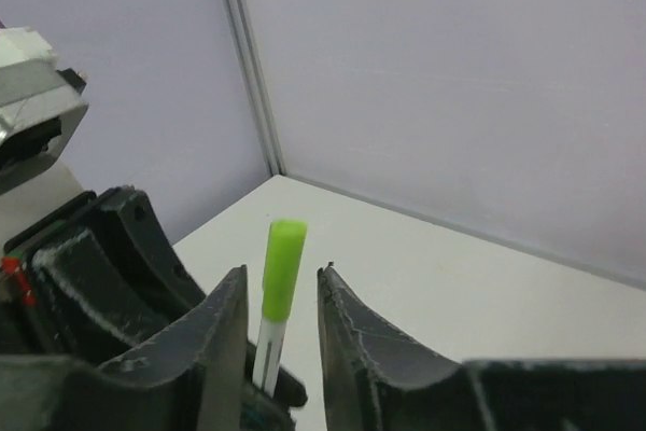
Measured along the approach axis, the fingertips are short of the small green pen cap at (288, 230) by 15 mm.
